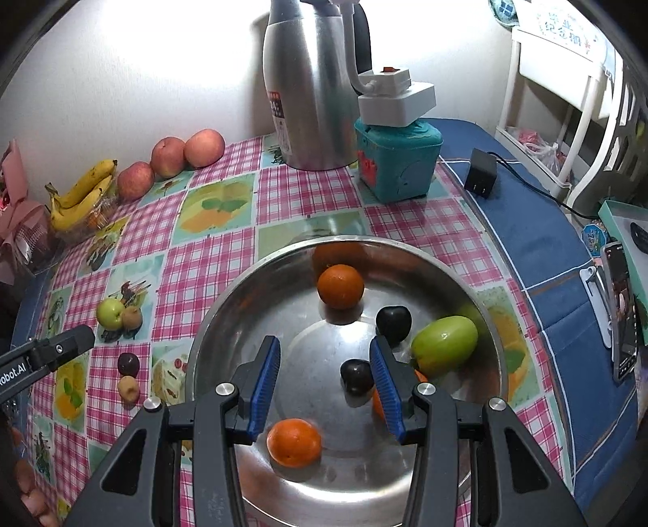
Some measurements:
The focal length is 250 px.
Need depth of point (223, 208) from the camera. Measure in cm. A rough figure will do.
30 centimeters
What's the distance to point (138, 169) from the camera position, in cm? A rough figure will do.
33 centimeters
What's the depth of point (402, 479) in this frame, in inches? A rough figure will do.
5 inches
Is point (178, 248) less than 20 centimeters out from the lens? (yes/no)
no
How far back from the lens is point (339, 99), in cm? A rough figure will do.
24 centimeters
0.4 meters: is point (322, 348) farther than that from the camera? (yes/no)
no
